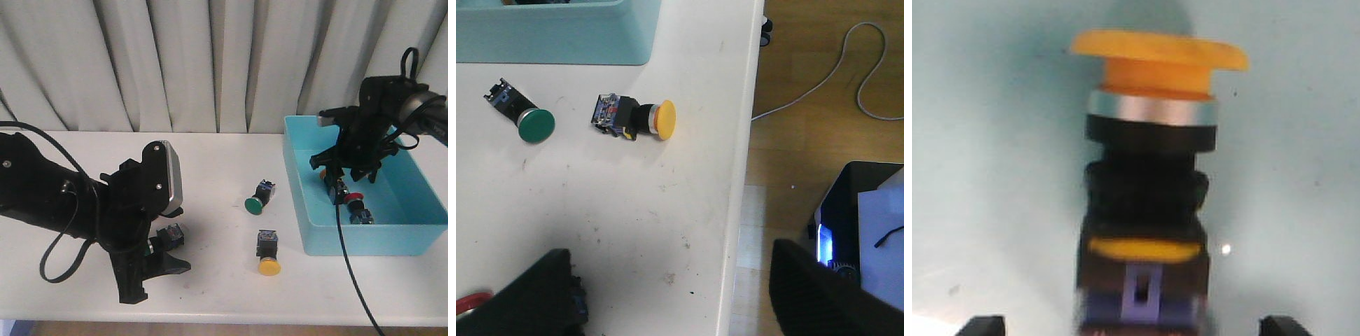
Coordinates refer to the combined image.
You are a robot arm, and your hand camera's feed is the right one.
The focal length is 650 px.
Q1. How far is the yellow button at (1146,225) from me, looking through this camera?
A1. 14.3 centimeters

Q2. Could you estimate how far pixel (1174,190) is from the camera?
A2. 14.1 centimeters

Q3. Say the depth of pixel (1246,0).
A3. 17.0 centimeters

